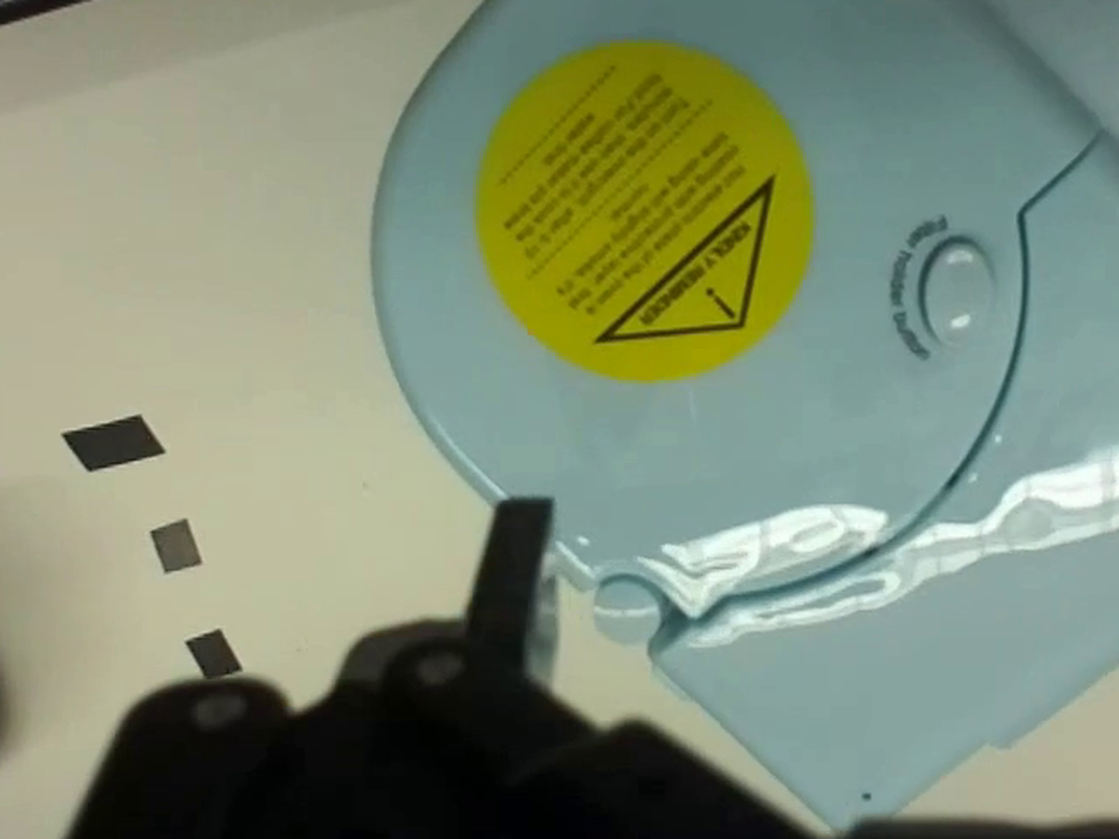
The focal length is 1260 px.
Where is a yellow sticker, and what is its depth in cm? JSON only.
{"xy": [643, 212], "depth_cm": 23.8}
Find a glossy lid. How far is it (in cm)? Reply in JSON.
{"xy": [879, 136], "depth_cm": 22.7}
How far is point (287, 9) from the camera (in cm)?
44.8
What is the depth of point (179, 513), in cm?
51.4
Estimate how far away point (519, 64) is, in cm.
23.5
